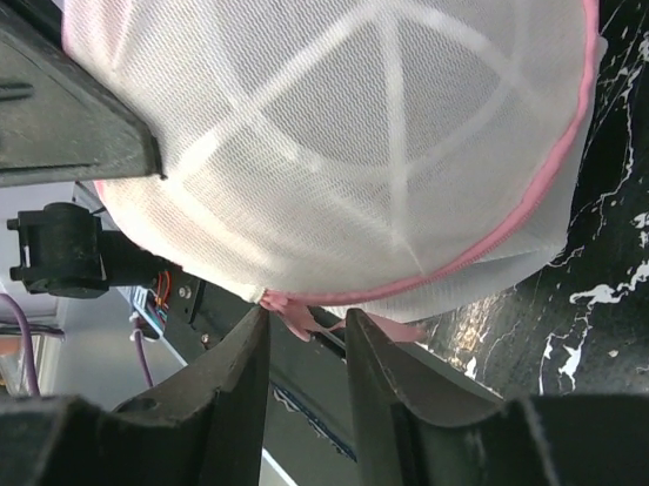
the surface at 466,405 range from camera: 7.3 centimetres.
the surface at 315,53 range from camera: 11.1 centimetres.
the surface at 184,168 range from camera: 11.8 centimetres.
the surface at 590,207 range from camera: 24.2 centimetres.
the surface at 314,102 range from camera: 11.4 centimetres.
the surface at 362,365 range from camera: 10.0 centimetres.
